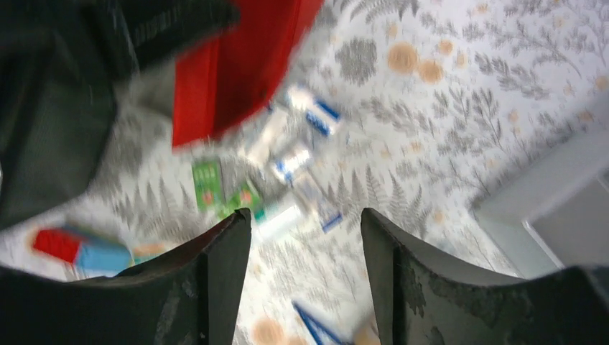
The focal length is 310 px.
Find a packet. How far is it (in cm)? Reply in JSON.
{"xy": [206, 169], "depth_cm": 41.3}
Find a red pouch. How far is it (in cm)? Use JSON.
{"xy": [231, 71], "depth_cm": 22.8}
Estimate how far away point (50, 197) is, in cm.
29.9
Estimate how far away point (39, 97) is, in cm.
22.8
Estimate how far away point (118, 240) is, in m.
0.437
